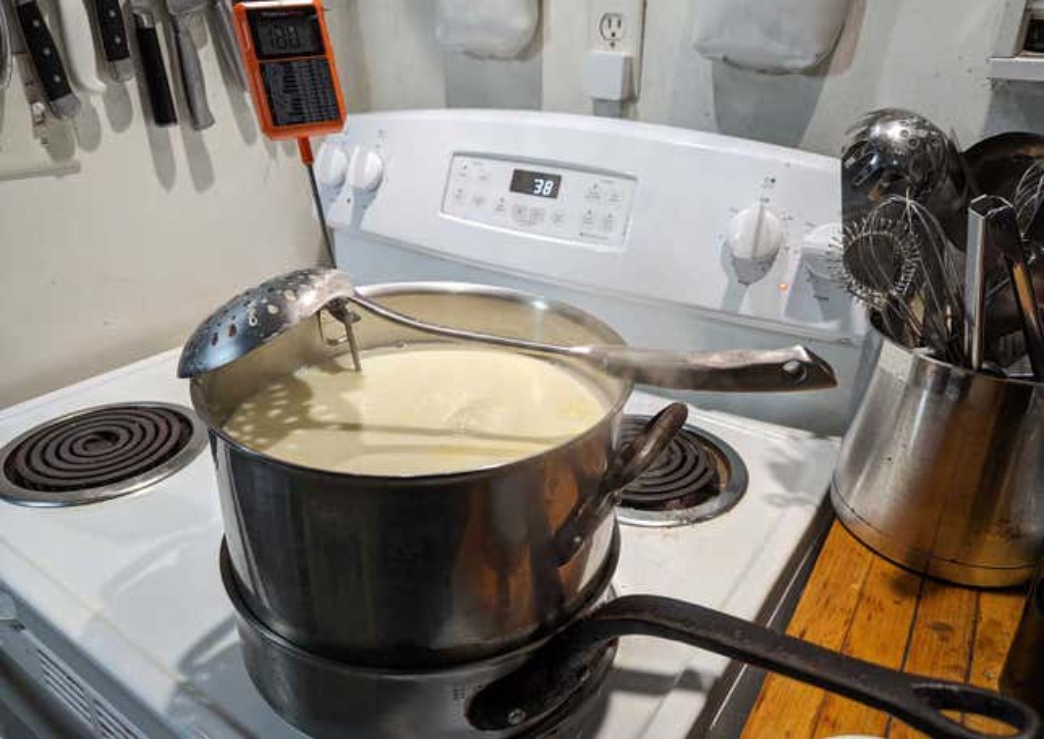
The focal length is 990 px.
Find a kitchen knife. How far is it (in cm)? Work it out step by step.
Pixel: (154, 68)
Endpoints: (140, 8), (167, 125)
Size in pixels = sqrt((167 - 140)**2 + (125 - 8)**2) = 120 px
Actual size ~ 13.7 cm
Distance = focal length * actual size / size in pixels = 990 * 13.7 / 120 = 113.0 cm
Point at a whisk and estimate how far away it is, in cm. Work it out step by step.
Pixel: (905, 275)
Endpoints: (871, 211), (952, 359)
Size in pixels = sqrt((952 - 871)**2 + (359 - 211)**2) = 169 px
Actual size ~ 14.0 cm
Distance = focal length * actual size / size in pixels = 990 * 14.0 / 169 = 82.0 cm
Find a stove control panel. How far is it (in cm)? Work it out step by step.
Pixel: (598, 212)
Endpoints: (321, 168), (836, 251)
Size in pixels = sqrt((836 - 321)**2 + (251 - 168)**2) = 522 px
Actual size ~ 55.0 cm
Distance = focal length * actual size / size in pixels = 990 * 55.0 / 522 = 104.3 cm
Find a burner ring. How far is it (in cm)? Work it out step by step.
Pixel: (683, 481)
Endpoints: (620, 497), (743, 464)
Size in pixels = sqrt((743 - 620)**2 + (497 - 464)**2) = 127 px
Actual size ~ 11.8 cm
Distance = focal length * actual size / size in pixels = 990 * 11.8 / 127 = 92.0 cm
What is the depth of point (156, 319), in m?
1.24
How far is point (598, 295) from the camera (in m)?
1.07
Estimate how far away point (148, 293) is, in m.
1.22
